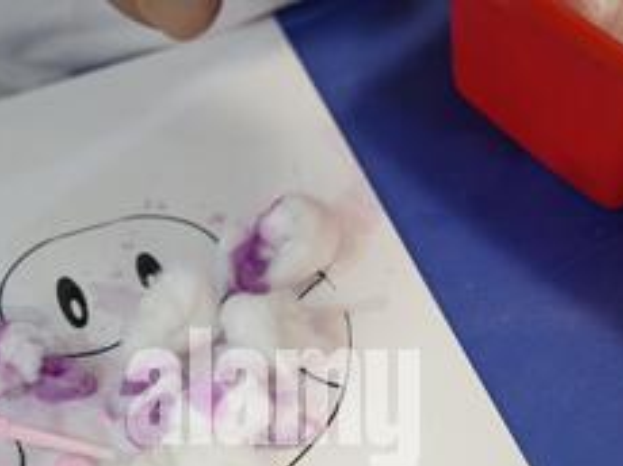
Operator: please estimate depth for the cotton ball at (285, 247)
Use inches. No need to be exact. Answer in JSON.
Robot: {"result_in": 29}
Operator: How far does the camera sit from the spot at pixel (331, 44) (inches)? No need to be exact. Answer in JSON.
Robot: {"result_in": 32}
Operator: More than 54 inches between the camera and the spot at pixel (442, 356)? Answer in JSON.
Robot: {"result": false}
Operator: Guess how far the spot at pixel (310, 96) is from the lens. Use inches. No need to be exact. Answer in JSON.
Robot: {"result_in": 31}
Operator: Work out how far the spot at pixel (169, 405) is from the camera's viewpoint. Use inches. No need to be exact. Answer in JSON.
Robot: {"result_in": 28}
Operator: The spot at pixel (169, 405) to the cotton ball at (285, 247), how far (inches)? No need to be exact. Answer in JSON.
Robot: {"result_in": 3}
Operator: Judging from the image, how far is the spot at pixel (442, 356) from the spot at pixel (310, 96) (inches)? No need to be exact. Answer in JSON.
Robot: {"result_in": 5}
